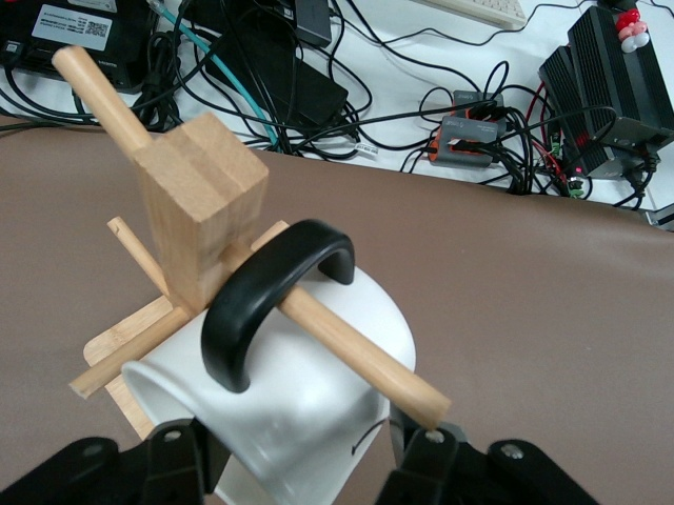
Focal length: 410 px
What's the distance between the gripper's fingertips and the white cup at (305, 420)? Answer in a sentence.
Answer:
The white cup at (305, 420) is located 4 centimetres from the end effector's fingertips.
